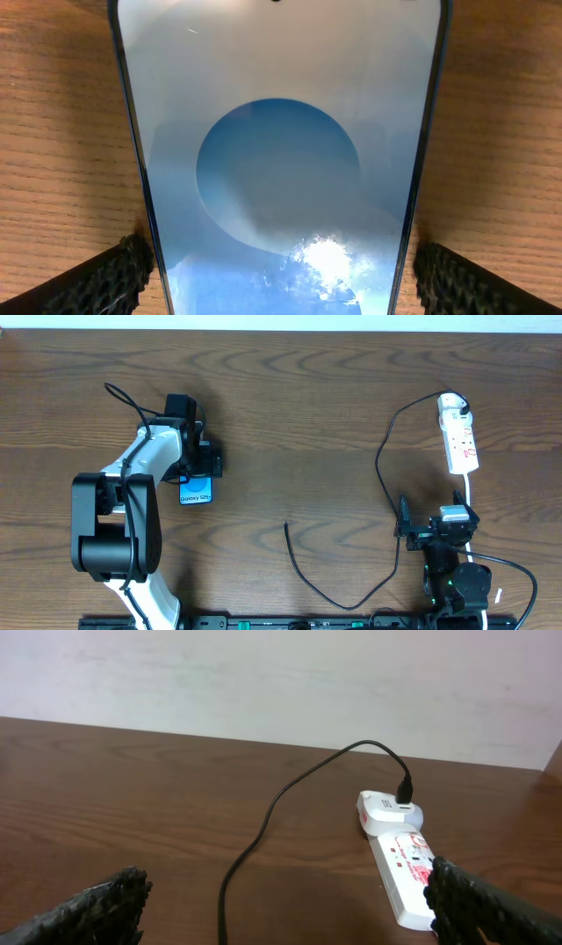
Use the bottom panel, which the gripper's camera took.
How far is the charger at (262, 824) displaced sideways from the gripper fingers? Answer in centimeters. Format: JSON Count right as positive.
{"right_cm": -2.2}
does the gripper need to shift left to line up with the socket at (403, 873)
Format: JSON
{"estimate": false}
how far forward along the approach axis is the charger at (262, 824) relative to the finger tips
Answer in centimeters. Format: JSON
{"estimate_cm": 25.1}
